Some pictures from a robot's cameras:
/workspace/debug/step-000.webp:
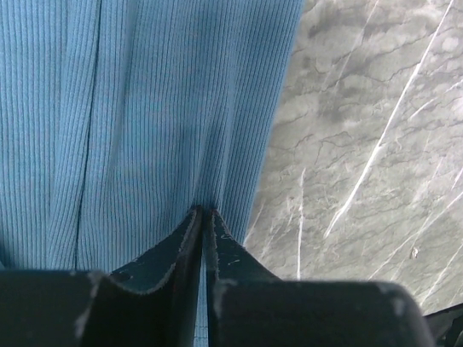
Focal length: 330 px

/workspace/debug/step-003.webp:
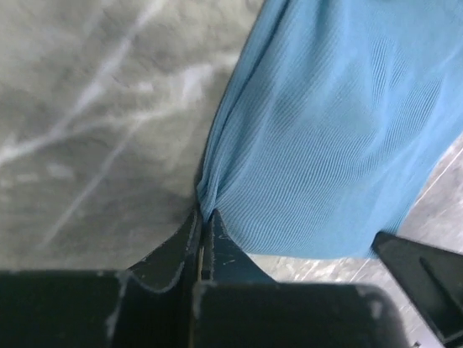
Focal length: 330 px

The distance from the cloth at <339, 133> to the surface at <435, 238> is 32 centimeters.
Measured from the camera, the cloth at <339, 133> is 17 centimeters away.
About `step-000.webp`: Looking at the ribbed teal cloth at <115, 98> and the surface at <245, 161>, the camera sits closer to the ribbed teal cloth at <115, 98>.
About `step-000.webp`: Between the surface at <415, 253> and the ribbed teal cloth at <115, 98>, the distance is 22 centimeters.
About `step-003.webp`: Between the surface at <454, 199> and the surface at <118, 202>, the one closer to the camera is the surface at <118, 202>.
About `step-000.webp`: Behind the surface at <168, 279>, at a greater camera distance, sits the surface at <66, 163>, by 5 centimeters.
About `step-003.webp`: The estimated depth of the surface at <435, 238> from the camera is 40 centimeters.
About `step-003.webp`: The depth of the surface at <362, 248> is 25 centimeters.
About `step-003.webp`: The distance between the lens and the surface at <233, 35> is 12 centimeters.
